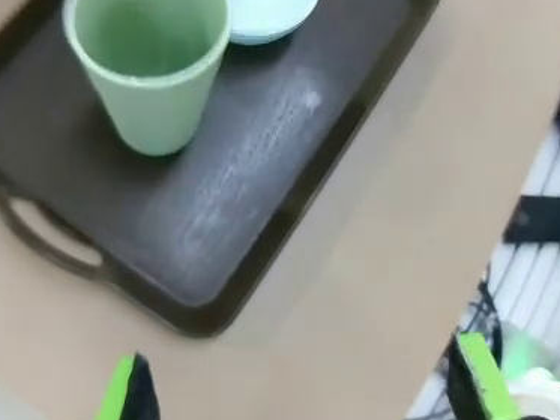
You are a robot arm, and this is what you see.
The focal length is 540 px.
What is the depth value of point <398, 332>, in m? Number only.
0.422
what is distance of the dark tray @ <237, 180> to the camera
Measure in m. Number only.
0.416
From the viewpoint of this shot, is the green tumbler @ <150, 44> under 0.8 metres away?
yes
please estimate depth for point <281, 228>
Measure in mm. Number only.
402
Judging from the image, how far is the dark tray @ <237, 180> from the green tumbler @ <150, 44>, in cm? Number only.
12.3
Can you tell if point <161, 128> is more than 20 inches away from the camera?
no
